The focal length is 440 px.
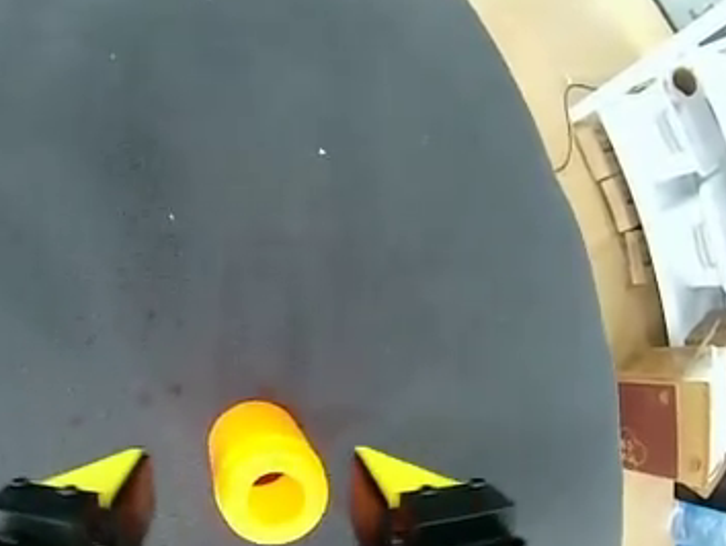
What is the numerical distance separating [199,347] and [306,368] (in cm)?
3.6

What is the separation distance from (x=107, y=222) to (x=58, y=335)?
0.141ft

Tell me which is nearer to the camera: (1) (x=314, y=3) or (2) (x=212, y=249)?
(2) (x=212, y=249)

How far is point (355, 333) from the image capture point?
0.150 m

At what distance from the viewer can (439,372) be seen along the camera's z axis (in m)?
0.157

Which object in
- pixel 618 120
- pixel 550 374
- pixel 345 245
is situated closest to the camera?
pixel 345 245

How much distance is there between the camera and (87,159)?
129 millimetres

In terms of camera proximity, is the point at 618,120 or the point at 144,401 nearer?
the point at 144,401

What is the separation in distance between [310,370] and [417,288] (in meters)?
0.049

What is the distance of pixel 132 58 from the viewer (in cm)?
13.8

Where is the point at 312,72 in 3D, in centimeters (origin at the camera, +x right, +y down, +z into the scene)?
(-1.7, -7.9, 15.9)

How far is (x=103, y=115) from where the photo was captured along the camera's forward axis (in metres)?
0.132

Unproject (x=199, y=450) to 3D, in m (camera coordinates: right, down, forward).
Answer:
(-0.052, 0.059, 0.128)

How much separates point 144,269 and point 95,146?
51 mm

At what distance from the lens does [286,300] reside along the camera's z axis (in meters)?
0.144

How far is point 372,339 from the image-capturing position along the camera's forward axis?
0.495ft

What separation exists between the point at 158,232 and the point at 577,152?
4.718 feet

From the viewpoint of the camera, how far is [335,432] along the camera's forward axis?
0.143m

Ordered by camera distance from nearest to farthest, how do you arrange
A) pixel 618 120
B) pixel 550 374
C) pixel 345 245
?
1. pixel 345 245
2. pixel 550 374
3. pixel 618 120

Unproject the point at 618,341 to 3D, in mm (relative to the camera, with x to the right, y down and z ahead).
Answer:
(851, 201, 1234)

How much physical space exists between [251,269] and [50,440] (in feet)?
0.308

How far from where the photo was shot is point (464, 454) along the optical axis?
0.515 ft

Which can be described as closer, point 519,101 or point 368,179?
point 368,179
